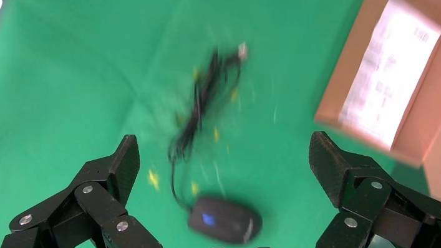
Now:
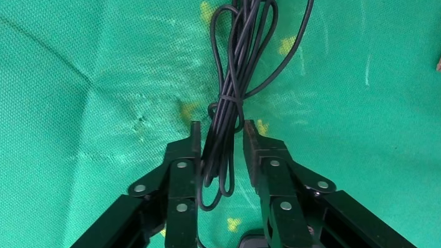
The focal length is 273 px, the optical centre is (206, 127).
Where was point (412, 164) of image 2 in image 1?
[303, 174]
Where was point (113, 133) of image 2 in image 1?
[141, 121]
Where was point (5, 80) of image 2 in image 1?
[100, 87]
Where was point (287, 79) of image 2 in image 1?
[231, 111]
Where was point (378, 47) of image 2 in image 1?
[281, 103]
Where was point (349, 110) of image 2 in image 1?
[264, 134]
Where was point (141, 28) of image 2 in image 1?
[165, 75]
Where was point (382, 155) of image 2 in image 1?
[283, 164]
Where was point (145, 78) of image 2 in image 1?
[162, 98]
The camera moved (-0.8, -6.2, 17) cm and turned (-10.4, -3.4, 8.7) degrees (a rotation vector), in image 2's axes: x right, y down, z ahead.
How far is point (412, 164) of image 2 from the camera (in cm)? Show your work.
Match in image 1: (303, 174)
Lens distortion: small
Corrected for the turn = (303, 174) rotated by (10.4, 3.4, -8.7) degrees = (323, 108)
Shift in x = 323 − 412 = -89 px
Pixels from centre = 323 − 206 = 117 px
Depth = (focal length × move right − pixels from centre × move ahead) ÷ shift = (273 × (-0.8) − 117 × 17) ÷ (-89) = (-218.4 − 1989) ÷ (-89) = -2207.4 ÷ (-89) = 24.8 cm
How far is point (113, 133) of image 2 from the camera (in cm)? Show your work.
Match in image 1: (141, 121)
Lens distortion: small
Corrected for the turn = (141, 121) rotated by (10.4, 3.4, -8.7) degrees = (153, 80)
Shift in y = 80 − 133 = -53 px
Pixels from centre = 80 − 127 = -47 px
Depth = (focal length × move down − pixels from centre × move ahead) ÷ shift = (273 × (-6.2) − (-47) × 17) ÷ (-53) = (-1692.6 − (-799)) ÷ (-53) = -893.6 ÷ (-53) = 16.9 cm
